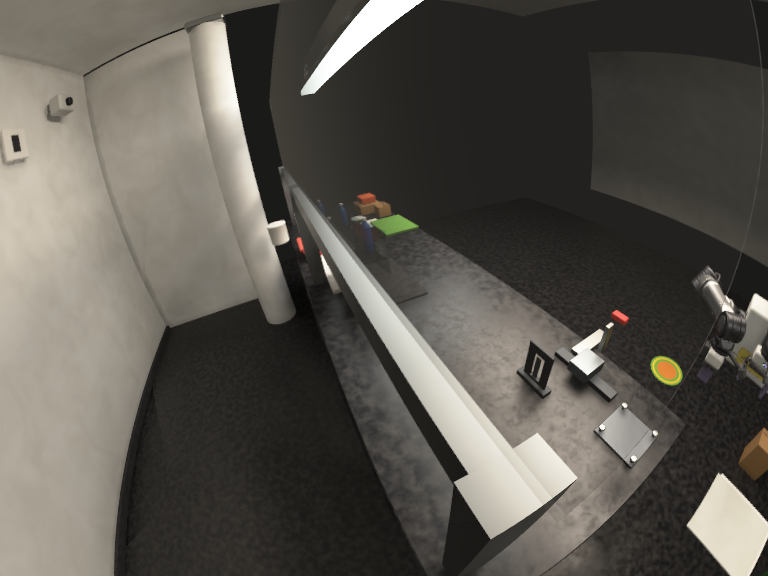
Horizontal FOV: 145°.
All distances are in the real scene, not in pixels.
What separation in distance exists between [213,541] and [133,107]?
416.8 cm

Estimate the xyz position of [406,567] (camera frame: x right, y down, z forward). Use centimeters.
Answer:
(11.9, 148.3, 112.9)

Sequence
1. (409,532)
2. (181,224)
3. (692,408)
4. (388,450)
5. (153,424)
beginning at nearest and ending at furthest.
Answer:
(409,532), (388,450), (692,408), (153,424), (181,224)

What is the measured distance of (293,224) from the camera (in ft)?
10.255

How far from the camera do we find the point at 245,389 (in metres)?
2.441

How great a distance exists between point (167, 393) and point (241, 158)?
2.439m

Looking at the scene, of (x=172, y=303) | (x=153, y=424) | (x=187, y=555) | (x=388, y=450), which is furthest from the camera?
(x=172, y=303)

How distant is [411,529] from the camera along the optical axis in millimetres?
647

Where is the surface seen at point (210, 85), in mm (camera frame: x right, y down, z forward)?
(-1518, -1772, 1943)

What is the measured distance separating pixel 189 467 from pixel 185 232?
2.635 metres

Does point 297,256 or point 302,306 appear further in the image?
point 302,306

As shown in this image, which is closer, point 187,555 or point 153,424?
point 187,555

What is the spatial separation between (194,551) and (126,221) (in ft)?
11.540

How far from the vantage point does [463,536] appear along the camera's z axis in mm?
237

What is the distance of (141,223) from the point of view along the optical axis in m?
2.810

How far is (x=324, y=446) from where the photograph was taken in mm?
1897

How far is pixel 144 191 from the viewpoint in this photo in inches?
105.31

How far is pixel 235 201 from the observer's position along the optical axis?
2.526 meters

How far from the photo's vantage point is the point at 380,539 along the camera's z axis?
1.294 metres

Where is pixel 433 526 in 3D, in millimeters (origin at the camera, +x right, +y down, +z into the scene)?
(135, 651, 645)

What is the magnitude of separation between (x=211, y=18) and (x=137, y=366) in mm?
3486

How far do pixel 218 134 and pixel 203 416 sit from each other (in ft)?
8.181

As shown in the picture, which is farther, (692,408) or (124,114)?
(124,114)
